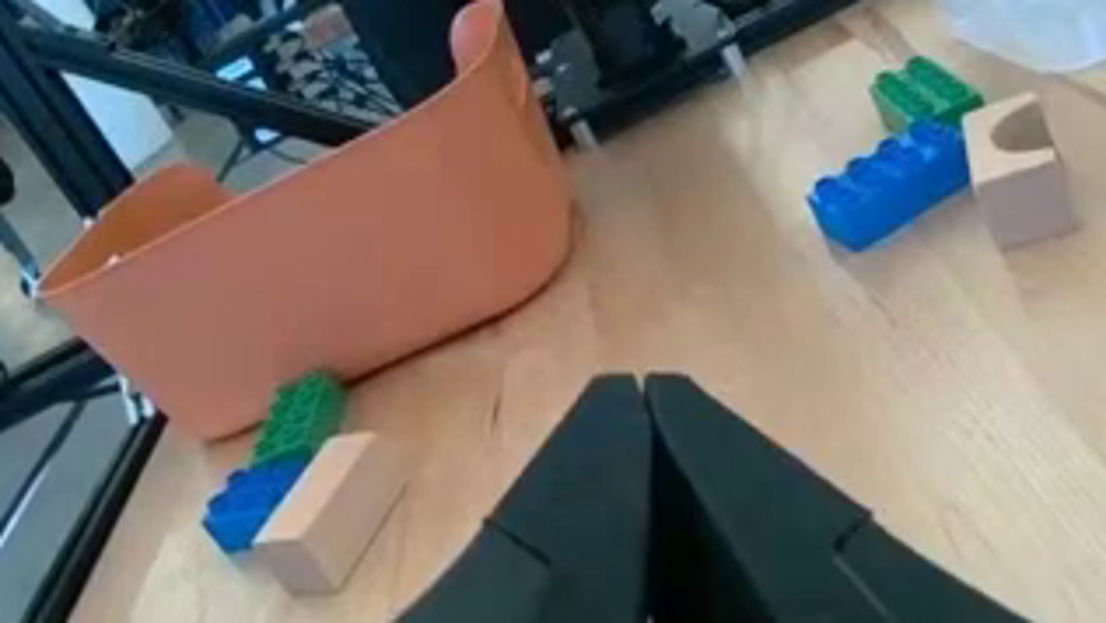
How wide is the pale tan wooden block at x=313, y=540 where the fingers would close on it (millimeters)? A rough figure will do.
36
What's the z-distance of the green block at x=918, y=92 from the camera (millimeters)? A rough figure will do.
499
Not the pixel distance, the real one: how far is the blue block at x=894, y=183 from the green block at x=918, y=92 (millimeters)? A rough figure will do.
68
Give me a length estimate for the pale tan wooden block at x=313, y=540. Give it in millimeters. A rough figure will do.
68
